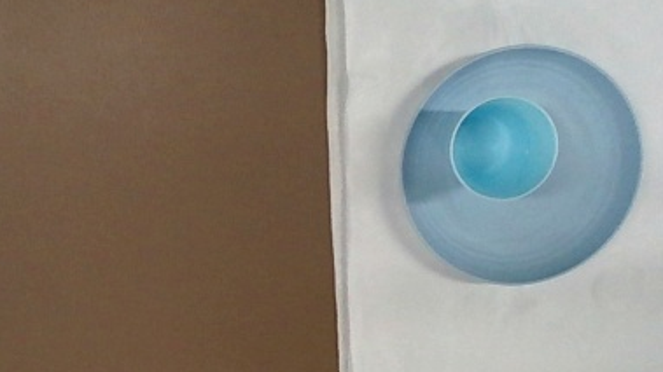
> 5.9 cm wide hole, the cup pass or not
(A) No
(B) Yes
(A) No
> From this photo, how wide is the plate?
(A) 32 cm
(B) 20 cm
(B) 20 cm
